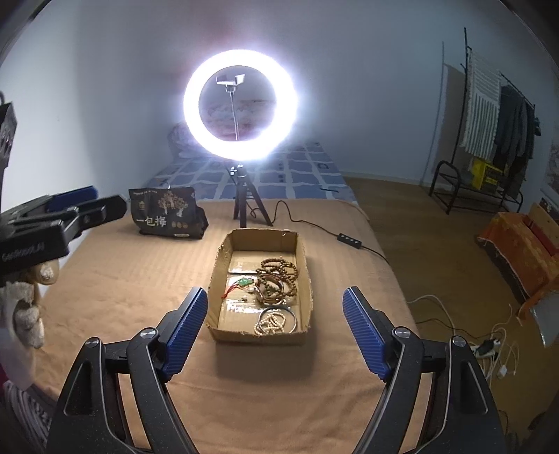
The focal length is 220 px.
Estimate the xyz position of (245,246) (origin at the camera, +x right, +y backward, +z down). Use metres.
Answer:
(-0.074, -0.525, 0.036)

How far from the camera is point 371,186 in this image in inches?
67.17

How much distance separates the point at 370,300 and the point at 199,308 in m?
0.408

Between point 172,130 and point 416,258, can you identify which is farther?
point 172,130

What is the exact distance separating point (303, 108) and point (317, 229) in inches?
51.77

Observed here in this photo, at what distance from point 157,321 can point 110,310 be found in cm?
13.6

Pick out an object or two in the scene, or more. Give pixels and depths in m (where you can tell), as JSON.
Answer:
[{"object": "box", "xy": [303, 279], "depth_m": 0.415}, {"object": "pale bead bracelet", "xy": [271, 323]}, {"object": "metal bangle", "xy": [295, 323]}, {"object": "ring light", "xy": [241, 105]}, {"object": "tan-covered bed", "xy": [122, 286], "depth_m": 0.418}, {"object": "green pendant", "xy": [245, 281], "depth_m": 0.448}]

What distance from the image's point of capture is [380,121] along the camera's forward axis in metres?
1.504

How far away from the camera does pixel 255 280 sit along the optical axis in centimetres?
45.4

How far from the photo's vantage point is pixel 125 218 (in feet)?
2.150

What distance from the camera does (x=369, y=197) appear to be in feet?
5.060

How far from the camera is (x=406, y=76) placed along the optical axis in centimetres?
120.3

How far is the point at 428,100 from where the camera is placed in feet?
4.223

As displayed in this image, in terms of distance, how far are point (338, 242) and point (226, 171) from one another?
69.2 cm

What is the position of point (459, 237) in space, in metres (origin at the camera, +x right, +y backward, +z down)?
(1.309, -1.111, 0.039)

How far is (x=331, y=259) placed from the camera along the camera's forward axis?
1.693 ft

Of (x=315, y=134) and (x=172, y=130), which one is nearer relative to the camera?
(x=172, y=130)
